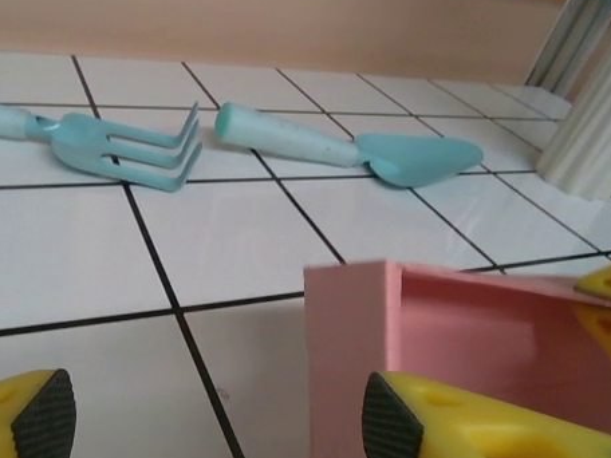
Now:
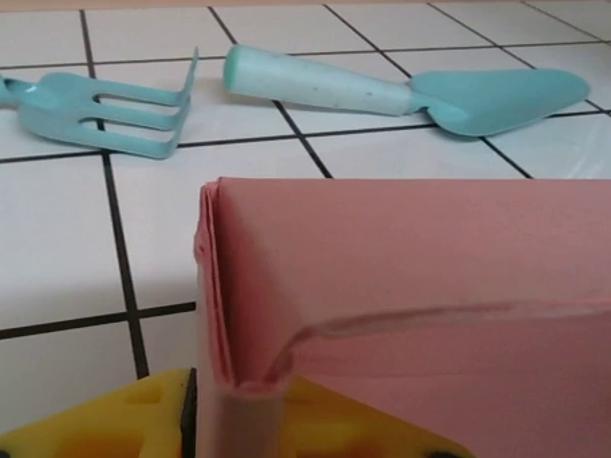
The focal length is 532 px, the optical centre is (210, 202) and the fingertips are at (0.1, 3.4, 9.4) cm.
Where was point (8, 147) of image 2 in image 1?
[42, 175]
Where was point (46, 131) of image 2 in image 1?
[77, 163]
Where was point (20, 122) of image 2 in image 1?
[51, 154]
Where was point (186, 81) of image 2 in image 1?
[184, 128]
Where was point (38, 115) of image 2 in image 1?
[67, 149]
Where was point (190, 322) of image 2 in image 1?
[223, 317]
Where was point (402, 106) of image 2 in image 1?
[351, 160]
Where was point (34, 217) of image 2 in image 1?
[79, 233]
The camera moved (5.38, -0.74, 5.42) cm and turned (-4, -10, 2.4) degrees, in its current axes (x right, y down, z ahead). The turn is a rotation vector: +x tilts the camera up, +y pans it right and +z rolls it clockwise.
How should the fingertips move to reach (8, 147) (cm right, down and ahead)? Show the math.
Same point in image 1: (42, 175)
Lens distortion: small
Without the rotation = (42, 175) rotated by (4, 10, -2.4) degrees = (137, 144)
Parallax in x = 137 − 8 = 129 px
Pixels from centre = 137 − 210 = -73 px
Depth = (focal length × move right − pixels from centre × move ahead) / parallax = (532 × 5.38 − (-73) × 5.42) / 129 = (2862.16 − (-395.66)) / 129 = 3257.82 / 129 = 25.3 cm
Right of the camera = (x − centre x) × depth / focal length = (8 − 210) × 25.3 / 532 = -9.6 cm
Down from the camera = (y − centre y) × depth / focal length = (147 − 202) × 25.3 / 532 = -2.6 cm
Offset = (right, down, depth) − fingertips = (-9.6, -2.6, 25.3) − (0.1, 3.4, 9.4) = (-9.7, -6.0, 15.9) cm
Between the fingers? no
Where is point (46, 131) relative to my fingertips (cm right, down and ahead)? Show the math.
Same point in image 1: (77, 163)
Lens distortion: small
Without the rotation = (77, 163) rotated by (4, 10, -2.4) degrees = (170, 131)
Parallax in x = 170 − 46 = 124 px
Pixels from centre = 170 − 210 = -40 px
Depth = (focal length × move right − pixels from centre × move ahead) / parallax = (532 × 5.38 − (-40) × 5.42) / 124 = (2862.16 − (-216.8)) / 124 = 3078.96 / 124 = 24.8 cm
Right of the camera = (x − centre x) × depth / focal length = (46 − 210) × 24.8 / 532 = -7.6 cm
Down from the camera = (y − centre y) × depth / focal length = (131 − 202) × 24.8 / 532 = -3.3 cm
Offset = (right, down, depth) − fingertips = (-7.6, -3.3, 24.8) − (0.1, 3.4, 9.4) = (-7.7, -6.7, 15.4) cm
Between the fingers? no
